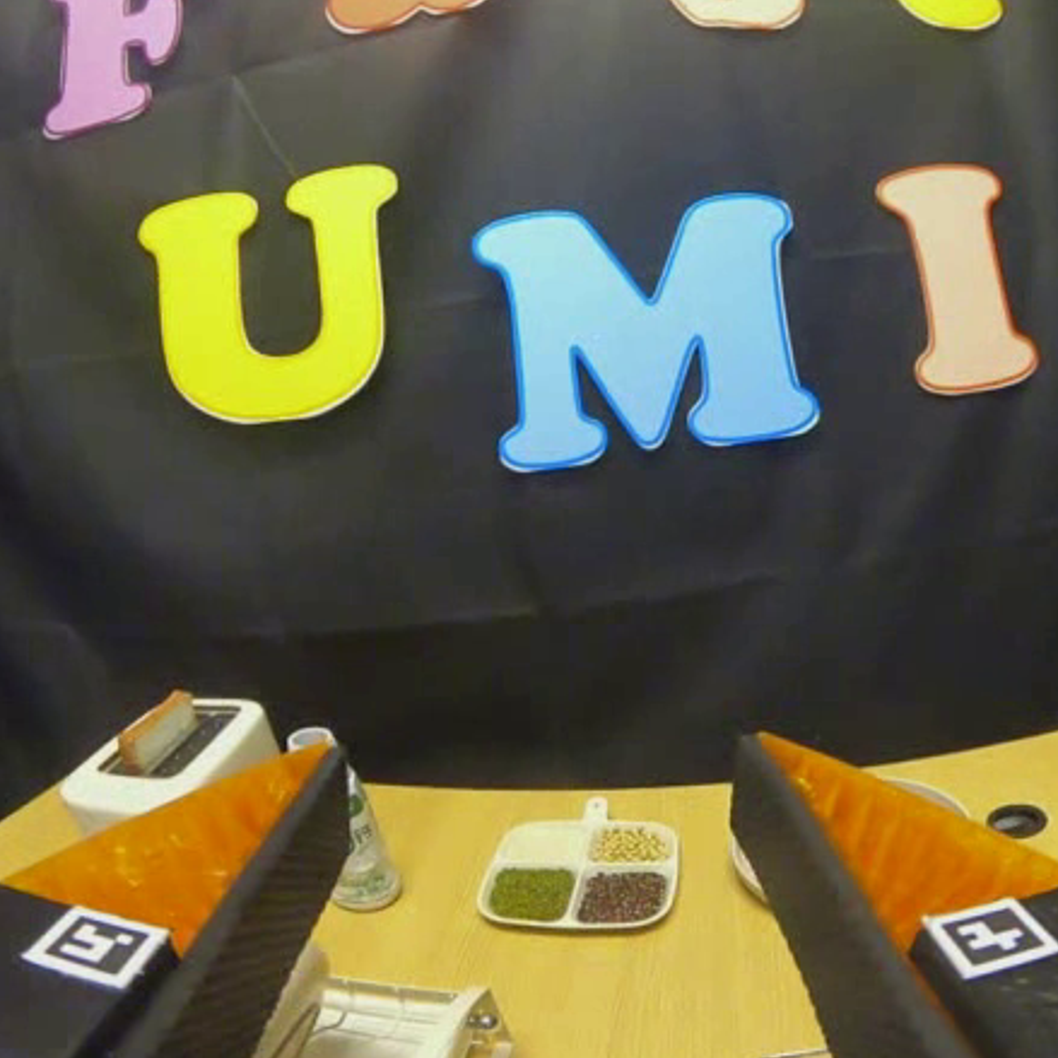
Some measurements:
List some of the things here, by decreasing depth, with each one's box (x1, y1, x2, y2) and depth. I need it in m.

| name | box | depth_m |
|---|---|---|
| blue letter M | [472, 193, 819, 472] | 0.801 |
| yellow letter U | [137, 164, 398, 424] | 0.780 |
| white divided dish | [475, 795, 680, 933] | 0.596 |
| bread slice | [116, 689, 198, 774] | 0.523 |
| clear glass bottle | [287, 728, 402, 911] | 0.514 |

